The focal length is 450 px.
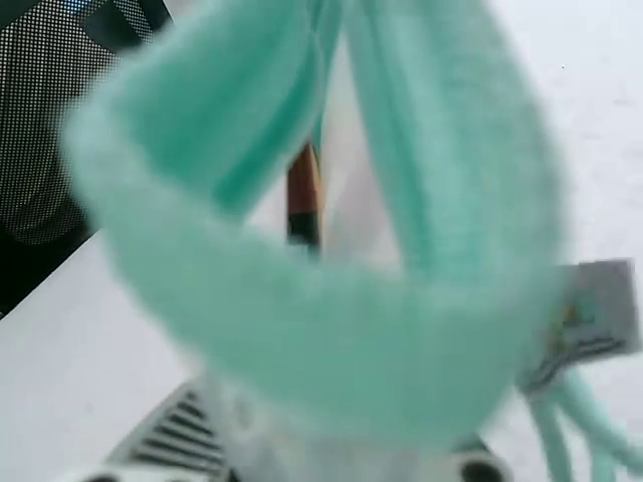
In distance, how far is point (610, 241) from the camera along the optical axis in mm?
212

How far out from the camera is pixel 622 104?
253mm

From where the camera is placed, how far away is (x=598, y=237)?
0.705 ft

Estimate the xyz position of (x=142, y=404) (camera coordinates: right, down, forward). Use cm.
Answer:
(-12.3, 11.2, 30.7)

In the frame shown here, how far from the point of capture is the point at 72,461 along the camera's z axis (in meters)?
0.311

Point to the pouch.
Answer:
(332, 330)

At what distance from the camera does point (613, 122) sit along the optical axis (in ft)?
0.818

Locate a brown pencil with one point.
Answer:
(302, 191)

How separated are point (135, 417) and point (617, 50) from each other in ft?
1.260

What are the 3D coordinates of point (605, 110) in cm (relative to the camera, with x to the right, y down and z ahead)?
(15.9, -7.2, 25.6)

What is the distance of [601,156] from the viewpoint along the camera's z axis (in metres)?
0.242

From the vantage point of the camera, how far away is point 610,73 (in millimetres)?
268

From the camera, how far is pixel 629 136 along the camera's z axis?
0.239 m

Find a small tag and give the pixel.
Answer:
[593,316]
